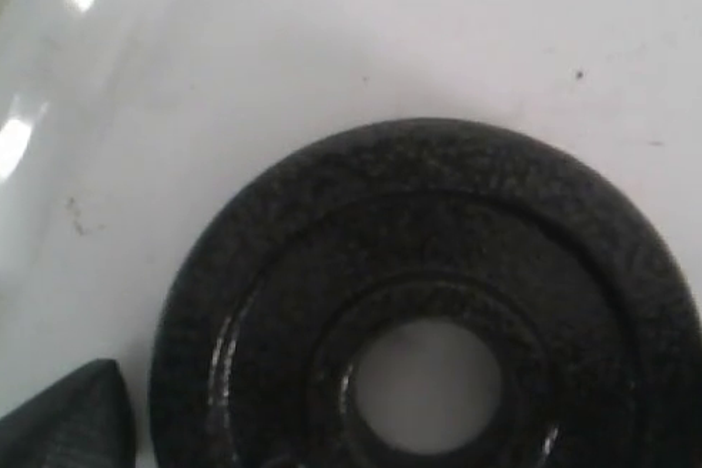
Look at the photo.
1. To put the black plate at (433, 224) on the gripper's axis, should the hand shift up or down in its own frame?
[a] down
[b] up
[b]
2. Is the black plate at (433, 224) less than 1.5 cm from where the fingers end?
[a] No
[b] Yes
[a]
